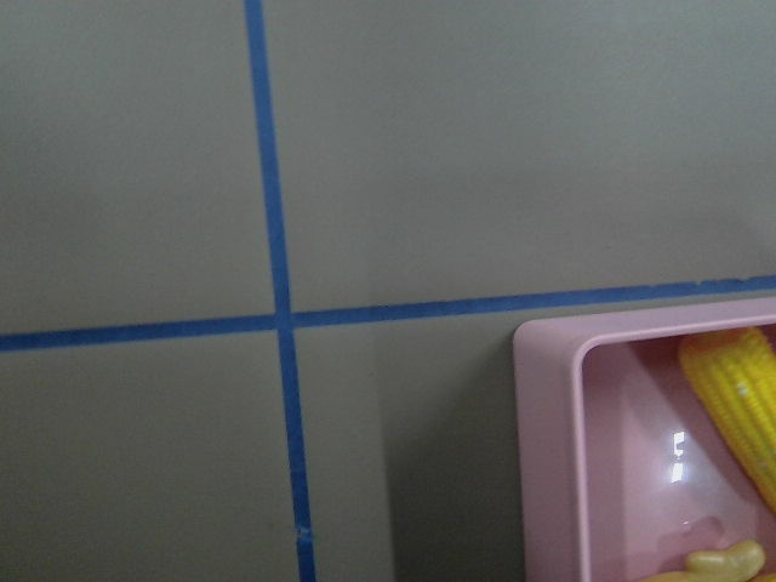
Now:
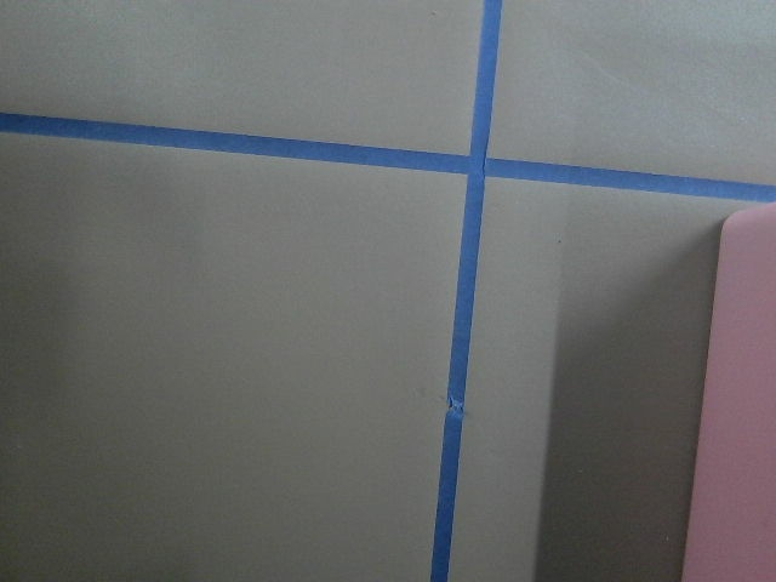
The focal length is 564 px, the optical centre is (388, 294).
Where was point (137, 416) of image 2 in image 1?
out of view
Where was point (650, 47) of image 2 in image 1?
[425, 188]
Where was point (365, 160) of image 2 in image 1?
[178, 334]
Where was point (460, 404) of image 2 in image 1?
[307, 530]
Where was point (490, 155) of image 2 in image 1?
[294, 311]
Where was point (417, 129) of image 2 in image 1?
[222, 297]
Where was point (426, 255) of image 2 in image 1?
[251, 407]
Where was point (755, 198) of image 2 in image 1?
[541, 304]
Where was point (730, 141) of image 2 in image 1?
[510, 258]
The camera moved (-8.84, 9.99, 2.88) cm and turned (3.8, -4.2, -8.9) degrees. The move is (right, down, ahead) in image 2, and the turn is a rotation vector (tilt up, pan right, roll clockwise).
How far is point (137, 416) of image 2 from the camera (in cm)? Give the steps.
Match in image 1: out of view, so can't triangulate
Depth by eye: about 30.6 cm
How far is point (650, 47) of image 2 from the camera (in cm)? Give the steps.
Match in image 1: (425, 188)
Lens distortion: small
With the camera's turn undone = (425, 188) rotated by (-3.8, 4.2, 8.9) degrees = (479, 236)
Disparity in y = 236 - 47 = 189 px
Pixels from centre = 236 - 294 = -58 px
Depth = (focal length * move down - pixels from centre * move ahead) / disparity = (564 * 9.99 - (-58) * 2.88) / 189 = (5634.36 - (-167.04)) / 189 = 5801.4 / 189 = 30.7 cm
